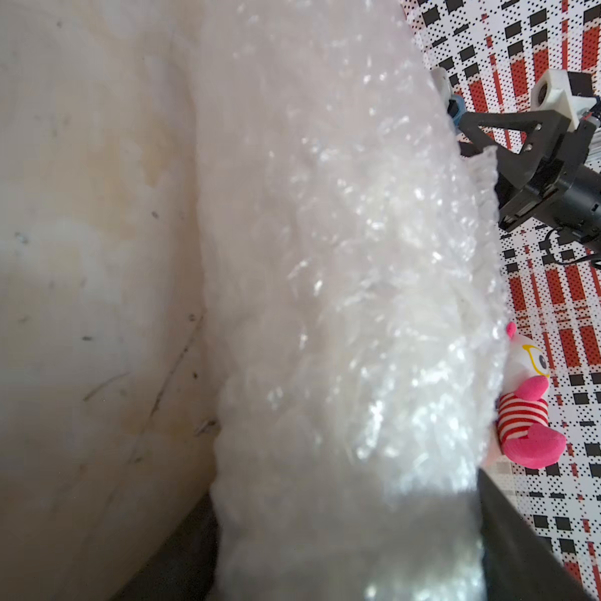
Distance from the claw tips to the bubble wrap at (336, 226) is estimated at 7.1 centimeters.
